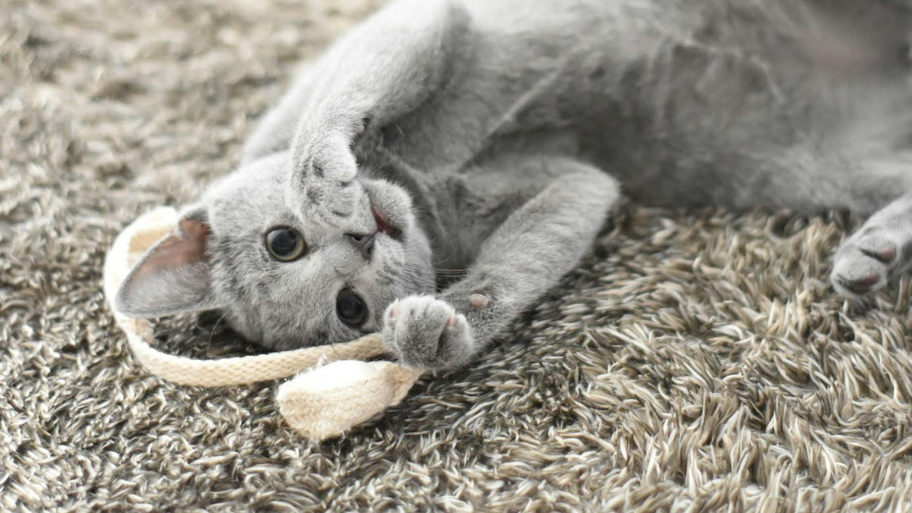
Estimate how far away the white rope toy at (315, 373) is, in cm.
77.8
